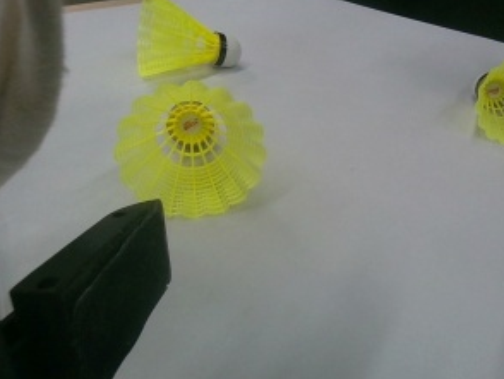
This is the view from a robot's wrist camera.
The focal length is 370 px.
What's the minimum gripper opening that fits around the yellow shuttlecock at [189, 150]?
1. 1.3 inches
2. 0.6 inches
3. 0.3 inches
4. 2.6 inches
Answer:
4.
